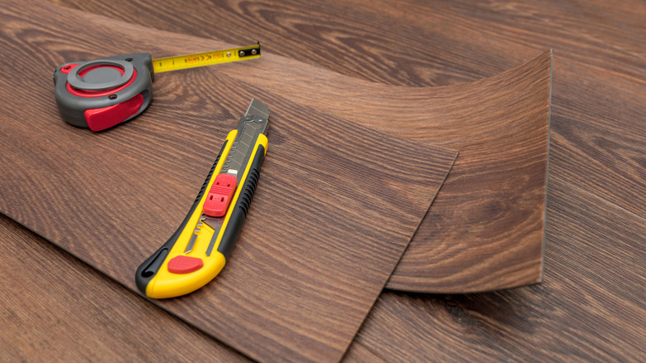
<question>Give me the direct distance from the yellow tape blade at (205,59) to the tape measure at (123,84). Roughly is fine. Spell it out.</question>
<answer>eight centimetres</answer>
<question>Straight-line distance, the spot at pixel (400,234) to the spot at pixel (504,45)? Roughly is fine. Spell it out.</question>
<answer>twenty-six centimetres</answer>
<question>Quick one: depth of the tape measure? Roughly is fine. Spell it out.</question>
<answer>forty-five centimetres</answer>
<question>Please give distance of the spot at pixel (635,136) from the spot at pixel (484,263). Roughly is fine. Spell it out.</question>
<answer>twenty centimetres</answer>
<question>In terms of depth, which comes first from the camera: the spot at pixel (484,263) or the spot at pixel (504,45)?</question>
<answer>the spot at pixel (484,263)</answer>
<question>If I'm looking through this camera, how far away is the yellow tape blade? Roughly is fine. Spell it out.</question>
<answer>fifty centimetres</answer>
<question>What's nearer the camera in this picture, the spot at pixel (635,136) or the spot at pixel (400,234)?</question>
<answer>the spot at pixel (400,234)</answer>
